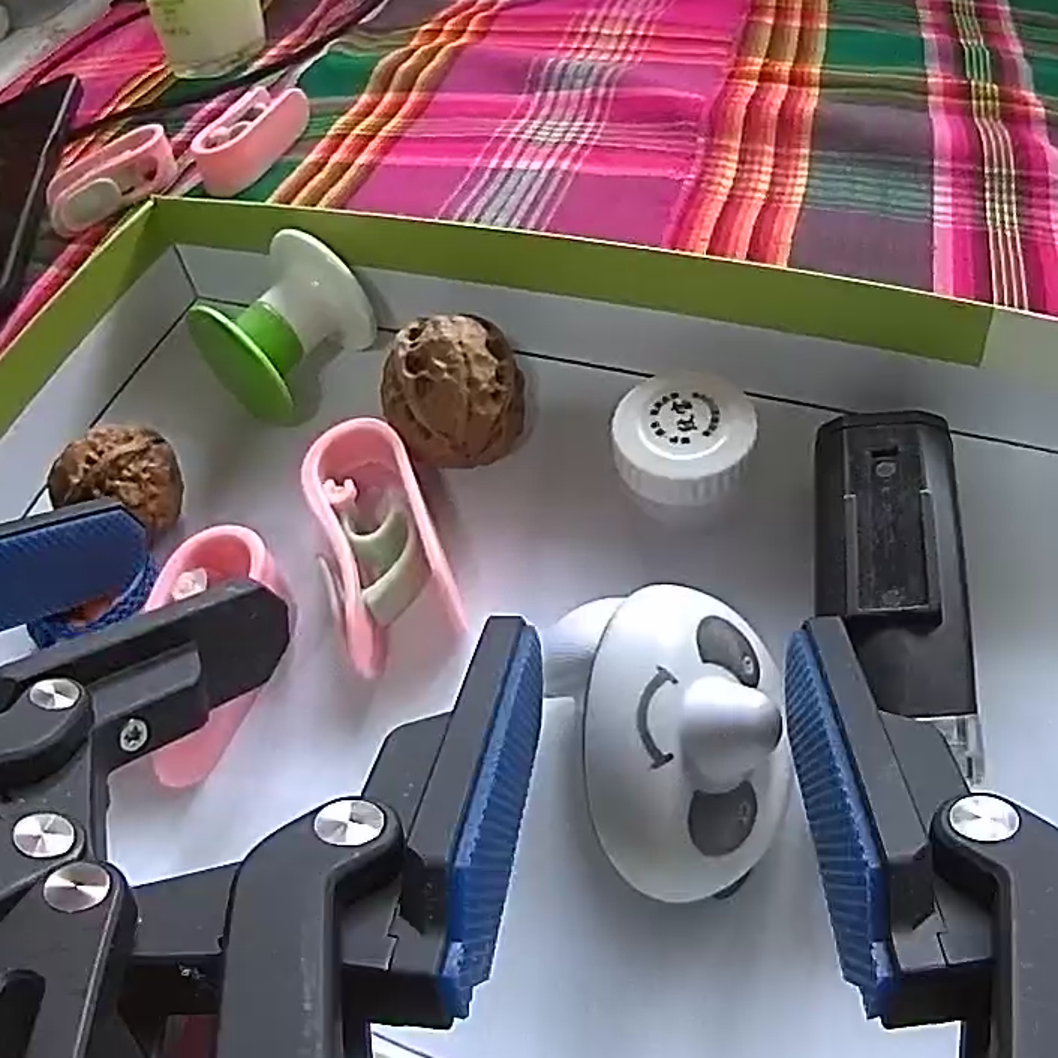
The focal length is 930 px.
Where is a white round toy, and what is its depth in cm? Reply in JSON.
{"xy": [681, 724], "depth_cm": 11.4}
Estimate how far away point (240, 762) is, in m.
0.15
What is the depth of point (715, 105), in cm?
28.0
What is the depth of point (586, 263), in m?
0.18
